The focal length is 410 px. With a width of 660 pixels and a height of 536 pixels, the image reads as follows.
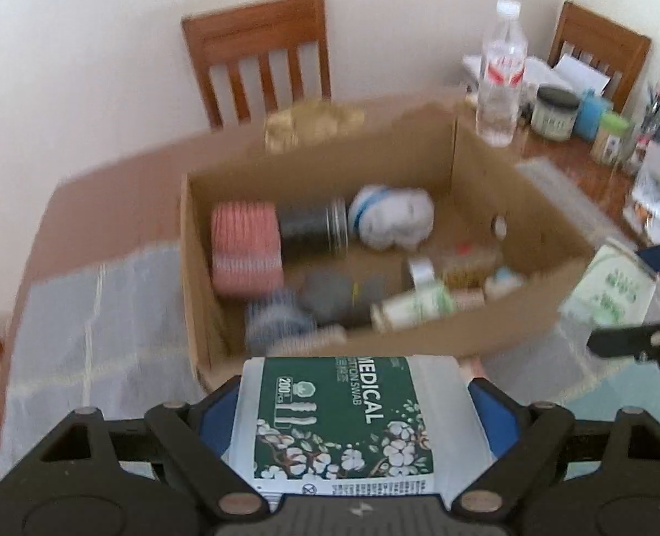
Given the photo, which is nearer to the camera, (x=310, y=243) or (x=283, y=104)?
(x=310, y=243)

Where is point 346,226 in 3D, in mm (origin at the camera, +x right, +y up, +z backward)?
(15, 39, -383)

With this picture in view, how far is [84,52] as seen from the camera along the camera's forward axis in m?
0.846

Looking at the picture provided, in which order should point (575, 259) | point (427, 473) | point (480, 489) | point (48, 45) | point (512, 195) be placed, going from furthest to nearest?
1. point (48, 45)
2. point (512, 195)
3. point (575, 259)
4. point (427, 473)
5. point (480, 489)

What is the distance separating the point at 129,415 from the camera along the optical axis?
0.998 feet

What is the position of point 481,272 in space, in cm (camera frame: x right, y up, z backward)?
(13.3, -0.4, -34.3)

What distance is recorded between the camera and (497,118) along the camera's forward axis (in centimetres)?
53.0

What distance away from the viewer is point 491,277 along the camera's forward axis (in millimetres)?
341

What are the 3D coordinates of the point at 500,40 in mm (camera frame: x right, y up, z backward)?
(220, 307, -449)

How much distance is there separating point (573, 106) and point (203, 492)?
663 millimetres

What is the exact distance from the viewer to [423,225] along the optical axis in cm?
39.6

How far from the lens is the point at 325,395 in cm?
12.6

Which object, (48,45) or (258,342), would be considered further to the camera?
(48,45)

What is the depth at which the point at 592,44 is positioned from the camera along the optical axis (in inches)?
39.08

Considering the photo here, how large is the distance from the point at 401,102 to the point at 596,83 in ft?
2.744

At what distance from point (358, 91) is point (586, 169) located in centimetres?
85.4

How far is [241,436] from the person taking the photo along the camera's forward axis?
0.383ft

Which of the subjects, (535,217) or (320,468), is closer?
(320,468)

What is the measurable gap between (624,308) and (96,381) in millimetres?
417

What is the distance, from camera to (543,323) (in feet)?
1.021

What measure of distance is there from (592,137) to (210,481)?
722 millimetres

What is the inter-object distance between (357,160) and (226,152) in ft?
0.893

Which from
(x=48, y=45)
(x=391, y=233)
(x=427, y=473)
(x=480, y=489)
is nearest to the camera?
(x=480, y=489)
